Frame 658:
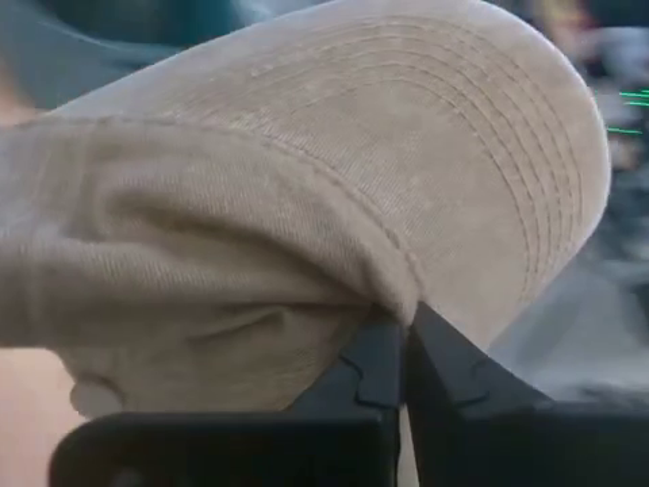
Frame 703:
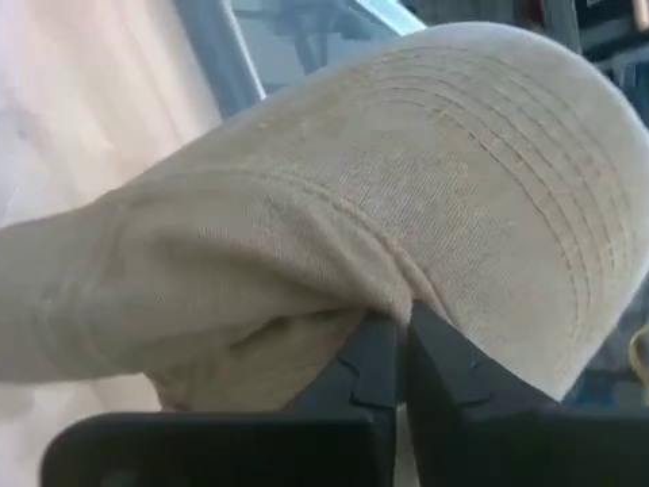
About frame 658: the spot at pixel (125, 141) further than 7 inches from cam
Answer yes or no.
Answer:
no
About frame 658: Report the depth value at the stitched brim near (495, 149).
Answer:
roughly 4.6 inches
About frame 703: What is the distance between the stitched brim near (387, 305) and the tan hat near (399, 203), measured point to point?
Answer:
roughly 1.0 inches
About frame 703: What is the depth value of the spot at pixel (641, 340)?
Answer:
roughly 86.5 inches
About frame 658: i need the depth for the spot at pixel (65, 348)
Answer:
roughly 4.6 inches
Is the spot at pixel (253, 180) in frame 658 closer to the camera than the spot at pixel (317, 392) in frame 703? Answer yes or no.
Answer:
no
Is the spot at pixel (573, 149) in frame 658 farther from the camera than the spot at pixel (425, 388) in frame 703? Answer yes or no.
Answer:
yes
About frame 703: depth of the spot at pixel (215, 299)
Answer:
roughly 4.1 inches
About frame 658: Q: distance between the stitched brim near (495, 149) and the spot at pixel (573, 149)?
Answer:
roughly 1.0 inches
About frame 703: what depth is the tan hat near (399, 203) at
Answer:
roughly 4.1 inches
